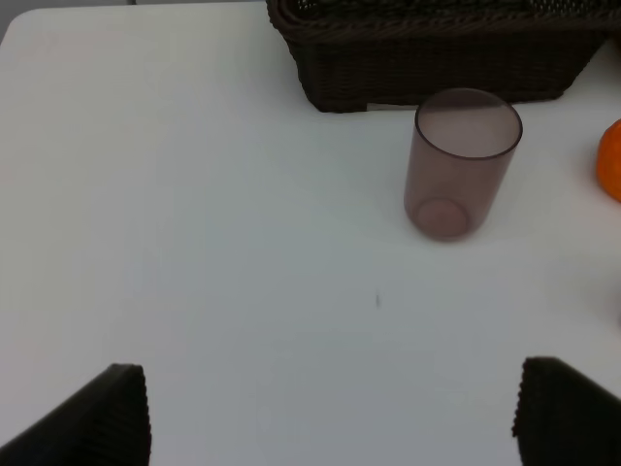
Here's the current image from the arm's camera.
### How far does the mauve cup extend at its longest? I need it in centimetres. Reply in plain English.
Based on the photo, the length of the mauve cup is estimated at 11.1 centimetres.

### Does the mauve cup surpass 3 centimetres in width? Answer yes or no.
yes

